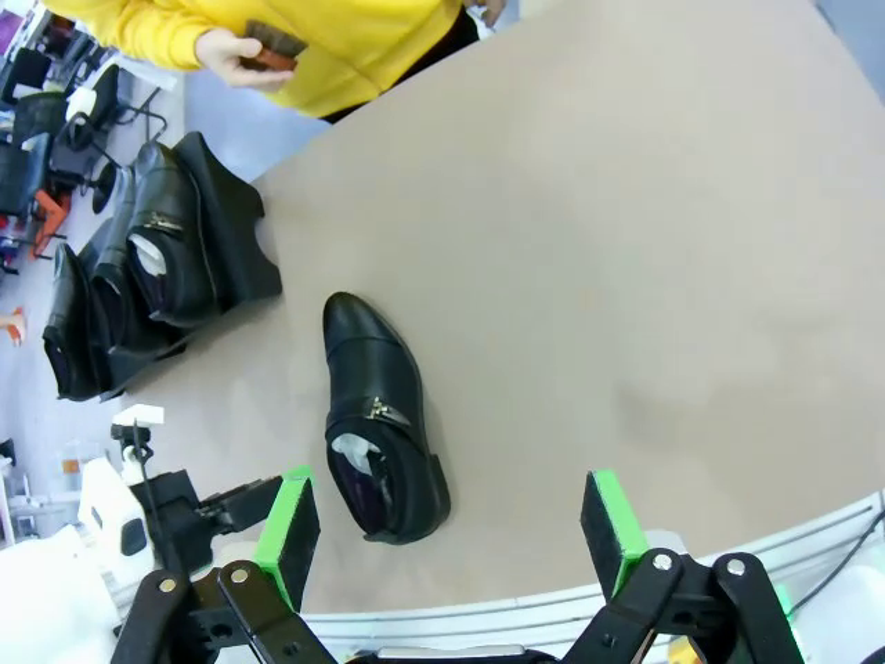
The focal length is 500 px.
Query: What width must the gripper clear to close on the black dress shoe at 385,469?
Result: 9.7cm
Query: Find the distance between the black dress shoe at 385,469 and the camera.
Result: 44.3cm
